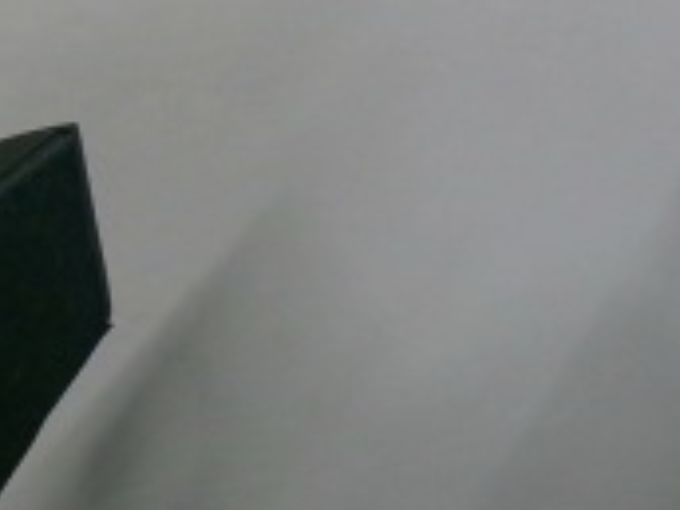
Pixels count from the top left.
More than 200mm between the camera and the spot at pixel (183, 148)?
no
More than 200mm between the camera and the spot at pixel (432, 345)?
no
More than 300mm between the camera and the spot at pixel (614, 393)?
no
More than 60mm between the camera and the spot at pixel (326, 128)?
yes
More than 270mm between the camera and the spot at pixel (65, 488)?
no
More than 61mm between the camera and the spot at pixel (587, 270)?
yes
